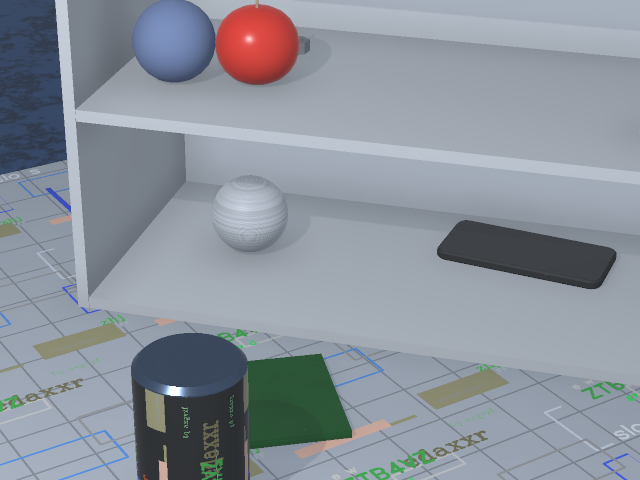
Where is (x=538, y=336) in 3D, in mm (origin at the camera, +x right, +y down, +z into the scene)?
(172, 76, 1158)

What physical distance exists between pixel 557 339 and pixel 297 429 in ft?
0.776

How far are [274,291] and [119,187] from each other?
16.0 cm

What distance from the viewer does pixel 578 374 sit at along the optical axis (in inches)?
44.16

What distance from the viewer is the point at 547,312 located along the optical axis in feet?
3.912

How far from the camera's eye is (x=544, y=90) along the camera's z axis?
1.179 m

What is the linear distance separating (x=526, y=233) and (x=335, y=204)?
0.184 metres

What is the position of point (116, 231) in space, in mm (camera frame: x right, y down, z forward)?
(-173, -7, 1251)

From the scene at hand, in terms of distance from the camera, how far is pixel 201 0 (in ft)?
4.359

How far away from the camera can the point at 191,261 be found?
1267 mm

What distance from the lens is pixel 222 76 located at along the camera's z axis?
1.201 meters

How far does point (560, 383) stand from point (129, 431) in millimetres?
326

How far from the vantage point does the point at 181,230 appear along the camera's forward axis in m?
1.320

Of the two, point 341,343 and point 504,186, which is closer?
point 341,343

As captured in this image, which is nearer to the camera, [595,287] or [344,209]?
[595,287]

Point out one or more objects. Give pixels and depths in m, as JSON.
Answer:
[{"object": "phone", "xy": [528, 254], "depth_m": 1.266}]

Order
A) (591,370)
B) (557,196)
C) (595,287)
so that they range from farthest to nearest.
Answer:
(557,196), (595,287), (591,370)

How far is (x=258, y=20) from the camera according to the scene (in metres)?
1.149
